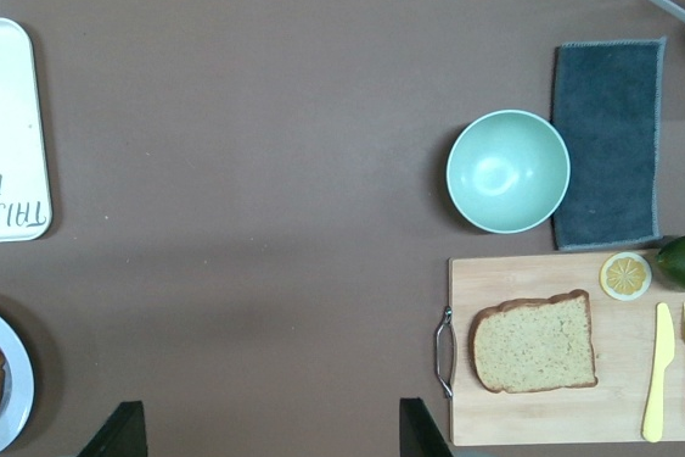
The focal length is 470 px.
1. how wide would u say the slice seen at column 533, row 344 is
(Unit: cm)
14.2 centimetres
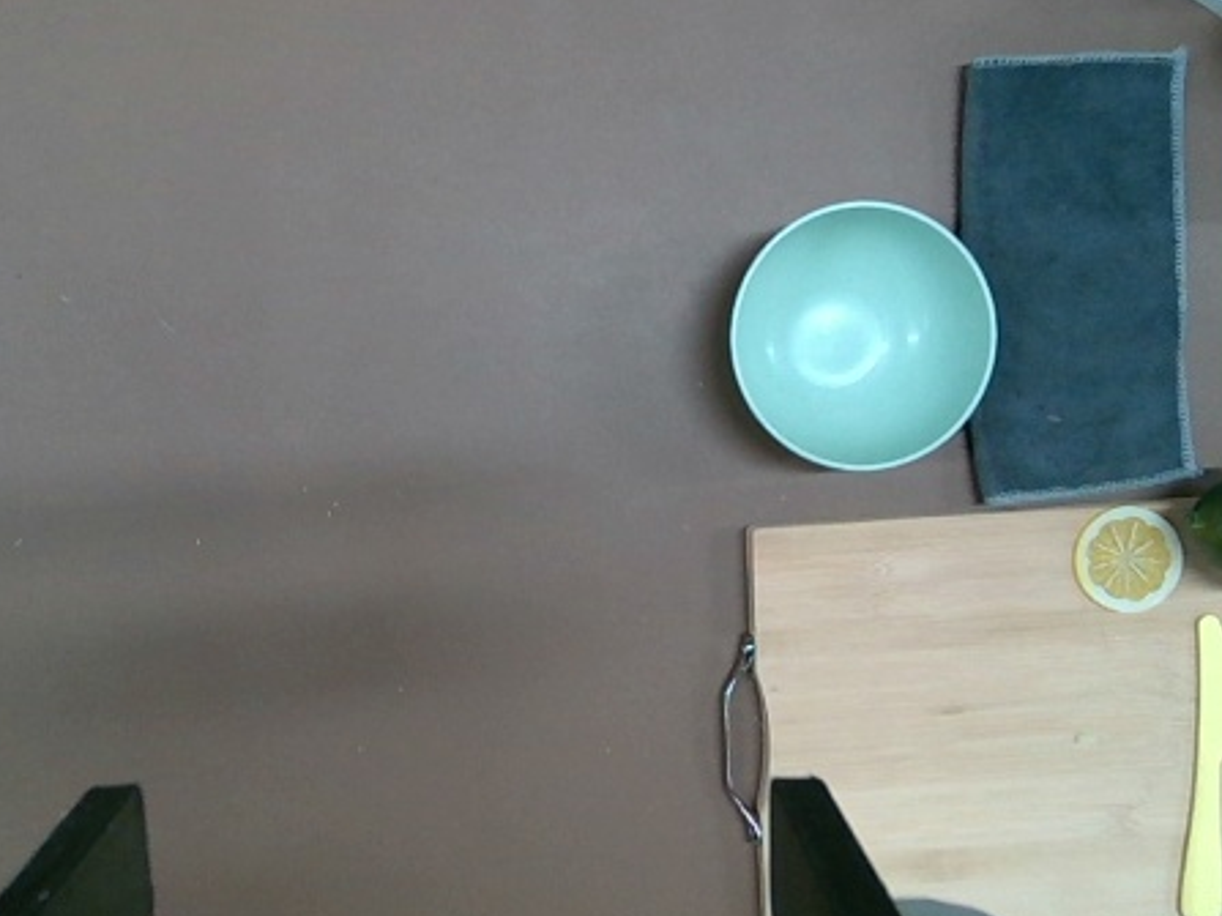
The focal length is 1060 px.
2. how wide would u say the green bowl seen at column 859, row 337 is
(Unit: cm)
13.4 centimetres
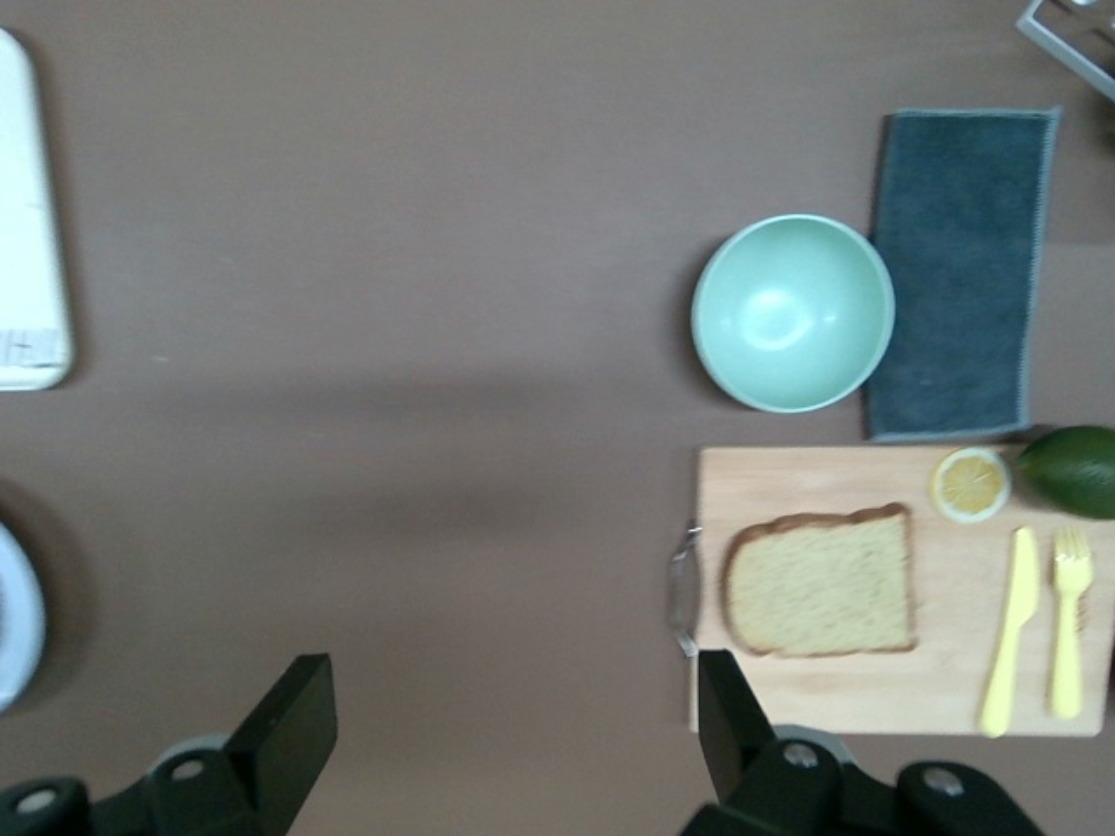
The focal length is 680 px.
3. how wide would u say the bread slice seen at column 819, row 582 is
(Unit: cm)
14.7 centimetres
